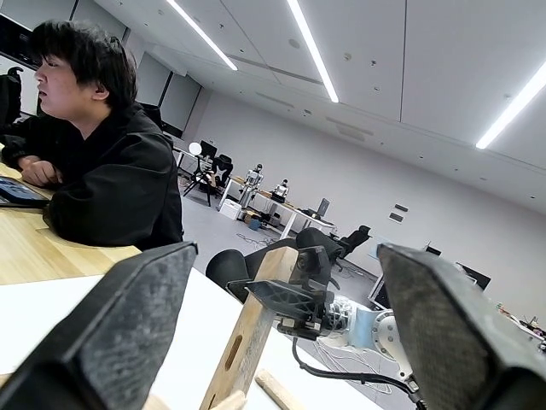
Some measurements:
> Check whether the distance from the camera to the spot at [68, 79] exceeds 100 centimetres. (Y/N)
N
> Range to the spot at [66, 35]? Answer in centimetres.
approximately 59.6 centimetres
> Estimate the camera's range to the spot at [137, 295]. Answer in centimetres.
approximately 6.1 centimetres
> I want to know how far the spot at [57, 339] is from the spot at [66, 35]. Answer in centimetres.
approximately 85.2 centimetres
